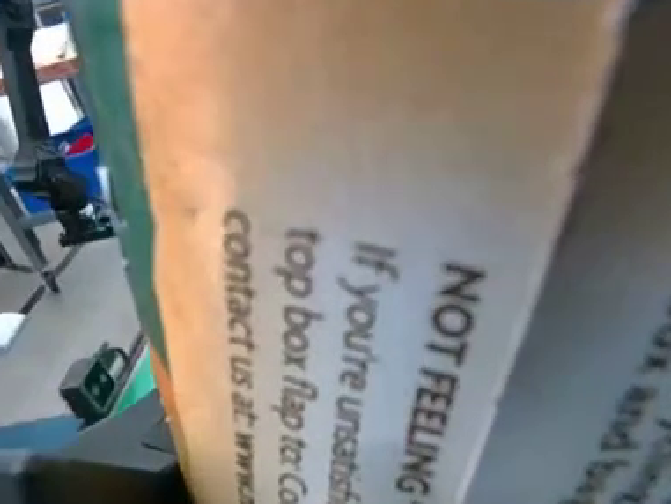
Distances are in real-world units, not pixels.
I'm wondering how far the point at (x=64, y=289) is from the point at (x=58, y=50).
approx 1.17 metres
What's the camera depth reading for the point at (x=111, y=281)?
2.86 metres.
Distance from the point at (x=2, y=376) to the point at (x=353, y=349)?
It's about 2.75 metres.
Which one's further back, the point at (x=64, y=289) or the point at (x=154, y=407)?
The point at (x=64, y=289) is the farther one.
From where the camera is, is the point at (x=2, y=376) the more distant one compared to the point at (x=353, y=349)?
Yes.
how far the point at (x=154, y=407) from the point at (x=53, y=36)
Approximately 3.05 metres.
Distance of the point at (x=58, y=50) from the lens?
It's roughly 2.43 metres from the lens.
